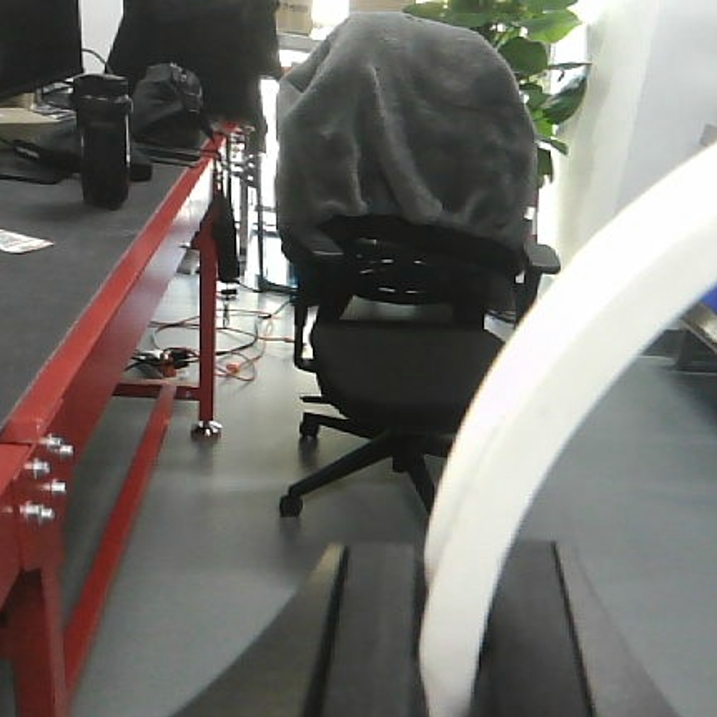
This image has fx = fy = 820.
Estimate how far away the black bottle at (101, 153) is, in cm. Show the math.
Real size ≈ 20.3 cm
Endpoints: (101, 74), (101, 205)
Size in the image = 205 - 74 = 131 px
Depth = focal length * real size / size in the image = 820 * 20.3 / 131 = 127.1 cm
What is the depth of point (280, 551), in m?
1.759
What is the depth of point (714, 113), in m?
2.543
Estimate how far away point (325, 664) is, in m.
0.081
